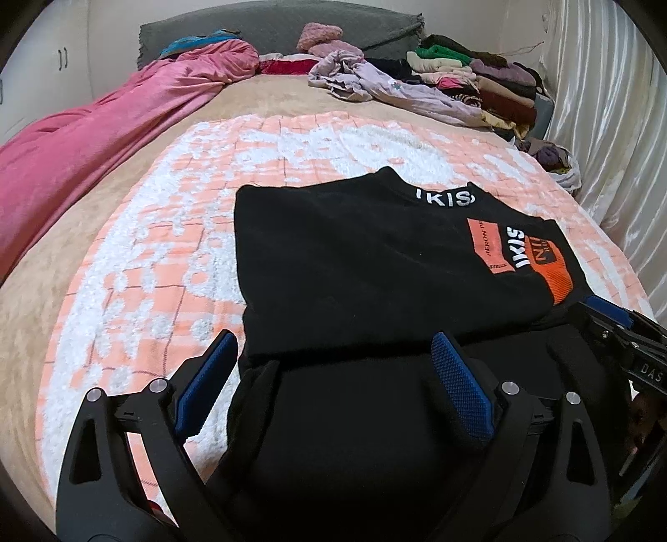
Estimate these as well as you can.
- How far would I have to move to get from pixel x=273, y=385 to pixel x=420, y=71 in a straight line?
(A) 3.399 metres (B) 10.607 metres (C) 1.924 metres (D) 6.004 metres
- C
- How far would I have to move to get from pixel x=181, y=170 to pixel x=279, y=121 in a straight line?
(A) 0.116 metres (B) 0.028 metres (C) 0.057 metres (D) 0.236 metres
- D
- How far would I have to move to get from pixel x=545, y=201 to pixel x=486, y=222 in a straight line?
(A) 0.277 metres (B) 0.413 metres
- A
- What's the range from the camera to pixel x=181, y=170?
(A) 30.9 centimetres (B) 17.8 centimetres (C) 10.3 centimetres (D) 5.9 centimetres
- A
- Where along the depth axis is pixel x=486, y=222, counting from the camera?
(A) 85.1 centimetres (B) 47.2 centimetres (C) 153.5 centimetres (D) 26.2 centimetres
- D
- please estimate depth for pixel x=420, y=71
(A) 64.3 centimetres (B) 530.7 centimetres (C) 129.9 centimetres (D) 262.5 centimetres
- C
